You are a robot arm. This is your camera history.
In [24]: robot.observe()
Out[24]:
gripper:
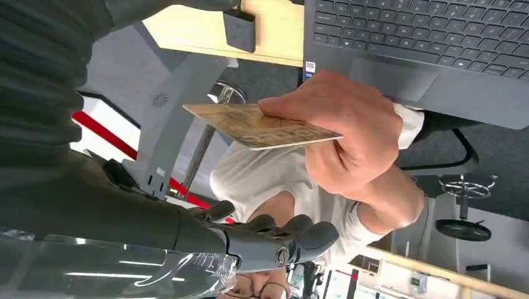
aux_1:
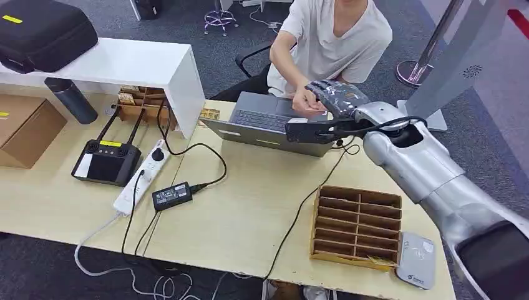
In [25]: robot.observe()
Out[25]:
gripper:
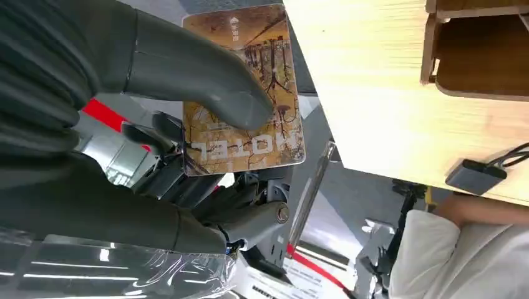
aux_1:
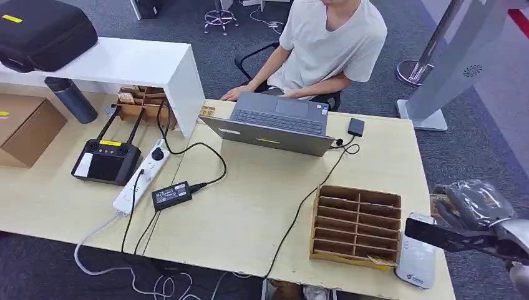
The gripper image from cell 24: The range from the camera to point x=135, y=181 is 1.3 m.
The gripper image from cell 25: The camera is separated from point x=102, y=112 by 0.8 m.
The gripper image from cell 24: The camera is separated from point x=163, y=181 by 1.4 m.
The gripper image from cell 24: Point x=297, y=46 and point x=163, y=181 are 1.1 m apart.
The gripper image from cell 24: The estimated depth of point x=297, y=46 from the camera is 0.4 m.
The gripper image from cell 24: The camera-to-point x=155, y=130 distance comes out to 1.4 m.
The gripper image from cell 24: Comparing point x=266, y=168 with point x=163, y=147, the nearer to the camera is point x=266, y=168.
